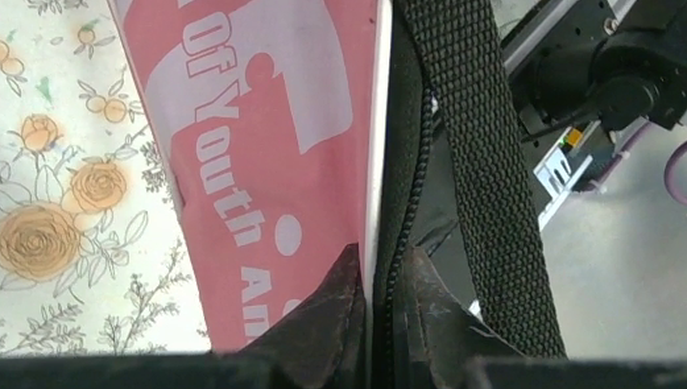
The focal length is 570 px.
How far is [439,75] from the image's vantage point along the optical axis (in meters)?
0.11

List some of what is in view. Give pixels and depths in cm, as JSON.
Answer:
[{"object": "strap", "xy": [468, 100], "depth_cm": 11.5}]

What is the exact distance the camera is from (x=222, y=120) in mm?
203

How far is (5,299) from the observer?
1.015 ft

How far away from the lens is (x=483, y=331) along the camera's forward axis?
8.5cm

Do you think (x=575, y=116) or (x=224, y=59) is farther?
(x=575, y=116)

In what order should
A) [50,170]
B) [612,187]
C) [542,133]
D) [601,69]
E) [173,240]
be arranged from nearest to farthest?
[50,170] < [173,240] < [601,69] < [542,133] < [612,187]

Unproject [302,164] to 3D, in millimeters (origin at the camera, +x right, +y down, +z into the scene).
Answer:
(-12, -9, 172)

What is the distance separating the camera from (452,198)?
1.390ft

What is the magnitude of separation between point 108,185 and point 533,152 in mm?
313

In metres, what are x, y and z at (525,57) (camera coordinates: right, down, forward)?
(0.150, -0.113, 0.452)

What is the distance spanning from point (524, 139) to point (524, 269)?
34.2 centimetres

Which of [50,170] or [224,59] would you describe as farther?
[50,170]

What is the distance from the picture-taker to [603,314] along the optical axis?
511 mm

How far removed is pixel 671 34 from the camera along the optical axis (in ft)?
1.08

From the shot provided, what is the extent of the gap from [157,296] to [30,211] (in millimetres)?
80

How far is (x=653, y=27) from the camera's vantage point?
334mm

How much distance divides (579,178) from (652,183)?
105 millimetres
